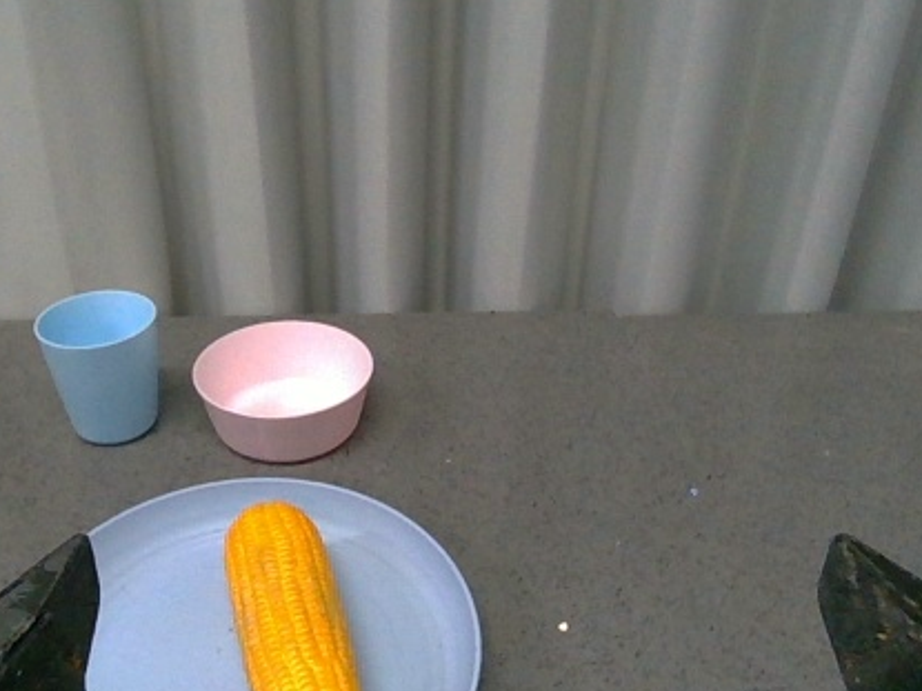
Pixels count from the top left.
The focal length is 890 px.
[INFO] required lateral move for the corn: left
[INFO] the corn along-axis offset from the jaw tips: 20.6cm
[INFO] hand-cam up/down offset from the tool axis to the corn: down by 22.5cm
